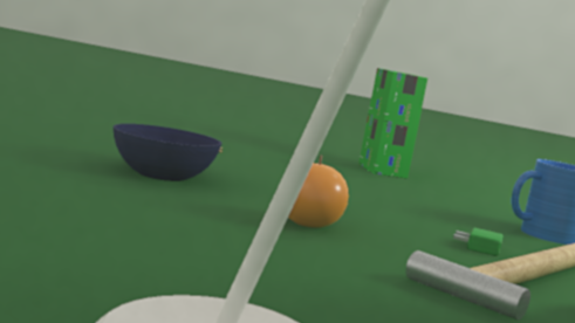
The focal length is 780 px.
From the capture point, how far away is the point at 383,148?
1.299 metres

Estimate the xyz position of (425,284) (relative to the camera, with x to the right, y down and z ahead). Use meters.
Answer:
(0.124, 0.111, 0.692)

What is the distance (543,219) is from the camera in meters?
0.995

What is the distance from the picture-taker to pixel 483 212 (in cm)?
112.1

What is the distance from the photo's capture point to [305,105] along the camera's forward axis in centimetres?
246.4

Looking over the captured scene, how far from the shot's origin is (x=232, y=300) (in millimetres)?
448

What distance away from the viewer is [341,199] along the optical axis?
2.687ft

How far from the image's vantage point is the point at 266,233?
17.35 inches

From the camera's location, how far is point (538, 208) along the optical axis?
1.002 m

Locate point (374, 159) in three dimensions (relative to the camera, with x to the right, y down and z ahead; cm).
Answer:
(14.6, -0.3, 131.1)

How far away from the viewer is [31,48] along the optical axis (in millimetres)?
2723
